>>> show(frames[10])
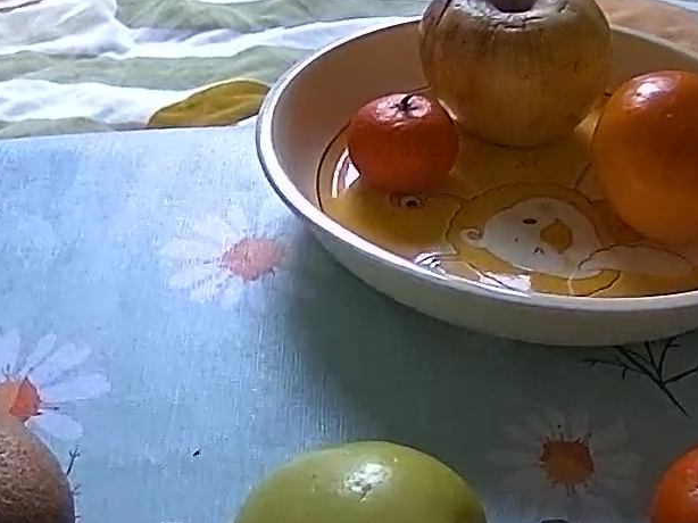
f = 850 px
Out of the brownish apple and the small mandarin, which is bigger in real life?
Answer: brownish apple
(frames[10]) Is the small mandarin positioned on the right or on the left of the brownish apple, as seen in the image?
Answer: left
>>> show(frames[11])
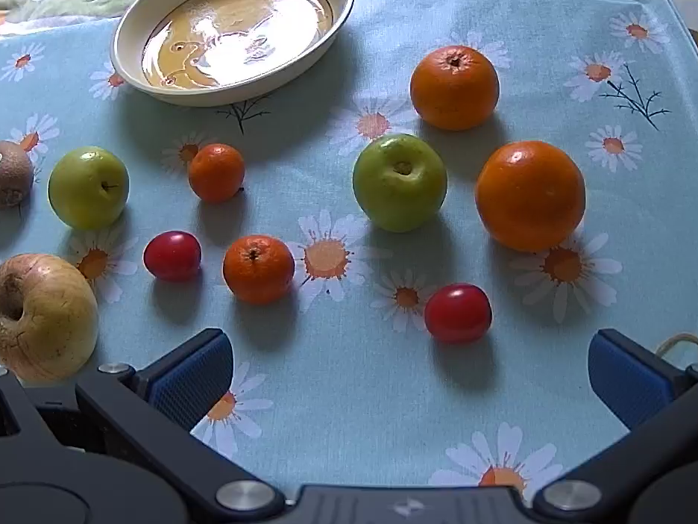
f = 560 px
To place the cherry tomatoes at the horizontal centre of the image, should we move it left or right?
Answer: left
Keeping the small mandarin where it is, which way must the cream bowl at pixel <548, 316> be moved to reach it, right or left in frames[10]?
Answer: left
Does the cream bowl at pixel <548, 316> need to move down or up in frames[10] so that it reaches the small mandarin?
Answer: up
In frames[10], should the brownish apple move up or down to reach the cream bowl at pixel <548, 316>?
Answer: down
